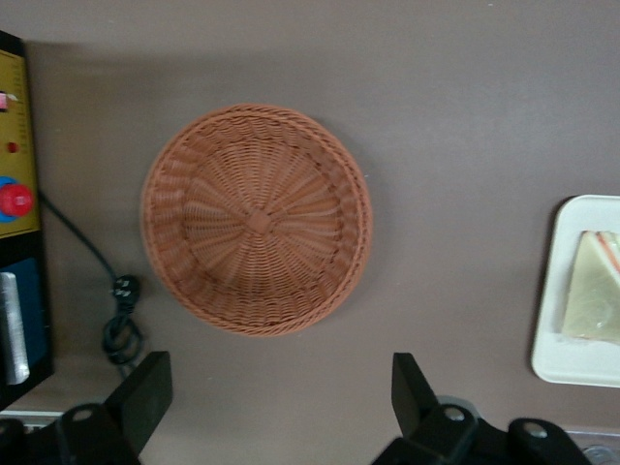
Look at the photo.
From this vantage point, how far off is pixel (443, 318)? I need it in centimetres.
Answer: approx. 53.1 centimetres
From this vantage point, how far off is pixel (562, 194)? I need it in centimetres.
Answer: approx. 48.7 centimetres
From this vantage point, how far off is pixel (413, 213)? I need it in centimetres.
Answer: approx. 50.5 centimetres
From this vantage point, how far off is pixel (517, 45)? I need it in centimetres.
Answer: approx. 45.8 centimetres
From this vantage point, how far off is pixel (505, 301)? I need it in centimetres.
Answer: approx. 52.0 centimetres
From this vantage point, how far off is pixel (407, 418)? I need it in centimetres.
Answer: approx. 12.4 centimetres
